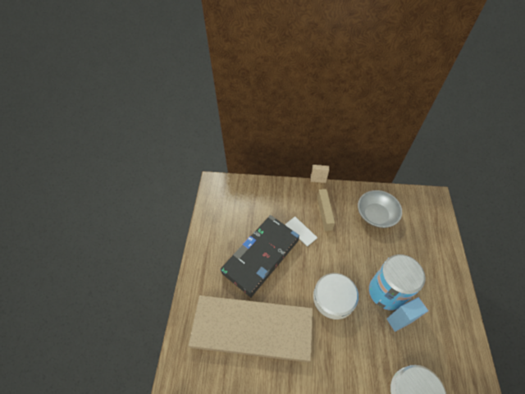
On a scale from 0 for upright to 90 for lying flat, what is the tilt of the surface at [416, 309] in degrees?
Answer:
90
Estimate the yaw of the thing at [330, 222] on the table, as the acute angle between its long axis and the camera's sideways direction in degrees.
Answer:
85
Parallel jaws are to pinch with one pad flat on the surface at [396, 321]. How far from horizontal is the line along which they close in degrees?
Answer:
0
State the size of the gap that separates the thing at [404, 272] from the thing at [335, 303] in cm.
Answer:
3.1
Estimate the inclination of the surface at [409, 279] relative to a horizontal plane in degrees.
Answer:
0
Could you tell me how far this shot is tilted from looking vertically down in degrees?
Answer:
34
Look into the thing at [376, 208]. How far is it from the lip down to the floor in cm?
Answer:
2.4
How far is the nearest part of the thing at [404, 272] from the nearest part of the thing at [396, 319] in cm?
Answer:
0.6
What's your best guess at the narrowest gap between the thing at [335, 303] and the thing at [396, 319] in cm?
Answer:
6.4
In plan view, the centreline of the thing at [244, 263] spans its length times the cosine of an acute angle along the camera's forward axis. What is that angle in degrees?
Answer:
40
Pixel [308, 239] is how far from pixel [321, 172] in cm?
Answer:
16.9
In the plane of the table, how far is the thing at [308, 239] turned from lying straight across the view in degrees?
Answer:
49
